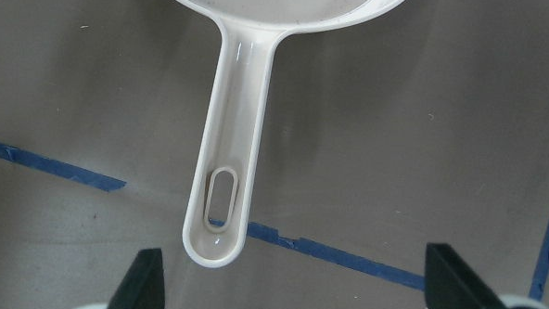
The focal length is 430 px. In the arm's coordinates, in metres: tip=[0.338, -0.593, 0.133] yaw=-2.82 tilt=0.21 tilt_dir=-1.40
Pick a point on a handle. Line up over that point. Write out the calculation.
Handle: pixel (212, 238)
Spot straight below the gripper: (270, 201)
Offset right in the image: about -0.034 m
Offset up in the image: about -0.007 m
Image right, in the arm's axes = (cos(yaw), sin(yaw)) = (cos(-2.82), sin(-2.82)) = (-0.949, -0.316)
Image up, in the arm's axes = (-sin(yaw), cos(yaw)) = (0.316, -0.949)
Move = offset right * image right + offset up * image up = -0.034 * (-0.949, -0.316) + (-0.007) * (0.316, -0.949) = (0.030, 0.017) m
Target = tip + move = (0.338, -0.593) + (0.030, 0.017) = (0.368, -0.576) m
Length of the move = sqrt(0.030^2 + 0.017^2) = 0.034 m
Lined up to begin with (within 0.02 m)? 0.034 >= 0.02, so no
